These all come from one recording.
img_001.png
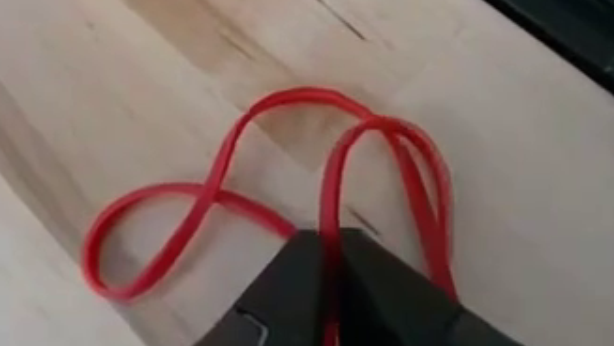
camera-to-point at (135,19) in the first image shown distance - 11.5 cm
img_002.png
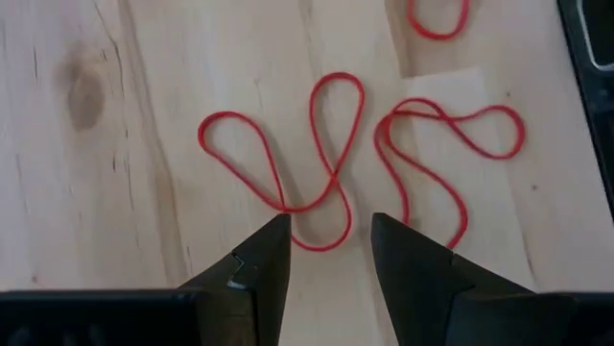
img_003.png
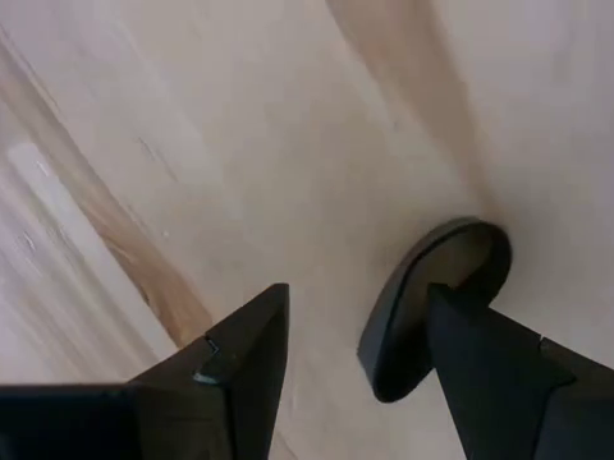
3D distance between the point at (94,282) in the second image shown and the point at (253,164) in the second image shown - 9.1 cm
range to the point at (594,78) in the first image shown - 10.6 cm
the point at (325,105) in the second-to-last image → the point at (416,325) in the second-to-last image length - 10.9 cm
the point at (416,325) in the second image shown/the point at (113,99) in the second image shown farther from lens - the point at (113,99) in the second image shown
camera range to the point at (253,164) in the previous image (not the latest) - 15.1 cm
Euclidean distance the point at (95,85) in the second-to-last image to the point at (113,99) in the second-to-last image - 1.1 cm
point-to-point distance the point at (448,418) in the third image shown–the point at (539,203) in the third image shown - 7.5 cm
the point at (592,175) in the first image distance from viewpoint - 10.1 cm
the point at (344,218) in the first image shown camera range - 10.3 cm
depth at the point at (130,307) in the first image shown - 10.0 cm
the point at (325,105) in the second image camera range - 15.5 cm
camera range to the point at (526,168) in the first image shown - 10.2 cm
